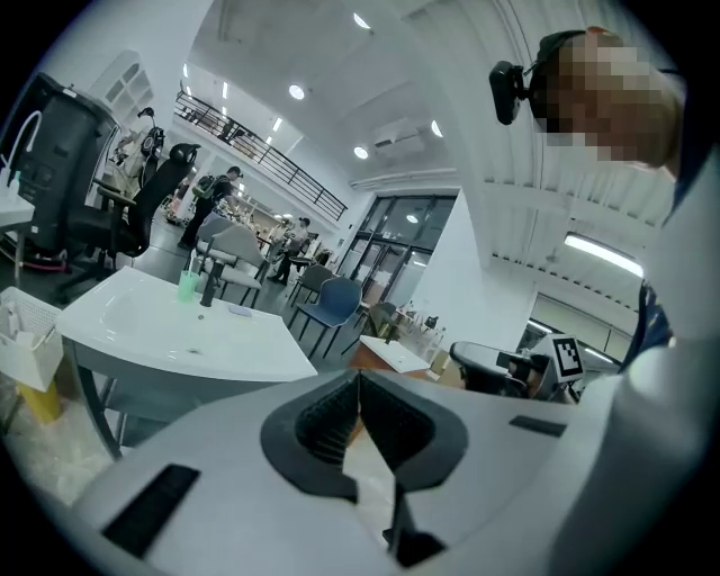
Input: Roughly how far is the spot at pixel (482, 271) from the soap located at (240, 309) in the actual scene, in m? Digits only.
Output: 3.80
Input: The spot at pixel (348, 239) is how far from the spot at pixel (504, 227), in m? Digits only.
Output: 4.89
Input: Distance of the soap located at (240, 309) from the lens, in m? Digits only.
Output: 0.61
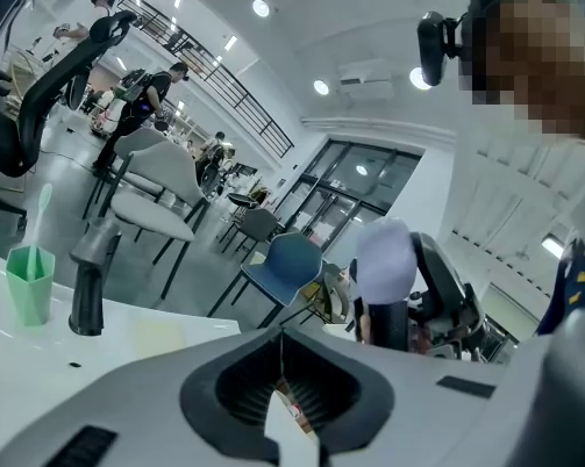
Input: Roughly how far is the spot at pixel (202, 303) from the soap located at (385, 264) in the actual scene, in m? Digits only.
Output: 1.29
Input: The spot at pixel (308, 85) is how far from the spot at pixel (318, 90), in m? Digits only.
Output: 0.50
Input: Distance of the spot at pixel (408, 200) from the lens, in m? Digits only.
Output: 3.34
